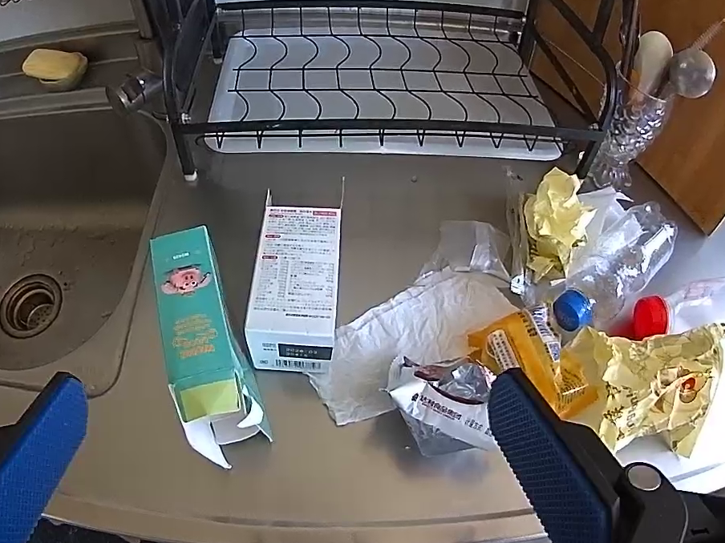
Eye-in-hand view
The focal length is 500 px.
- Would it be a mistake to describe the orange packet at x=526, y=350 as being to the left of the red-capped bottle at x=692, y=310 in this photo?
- no
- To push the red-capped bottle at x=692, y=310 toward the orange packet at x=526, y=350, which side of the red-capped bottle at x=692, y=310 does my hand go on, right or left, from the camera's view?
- right
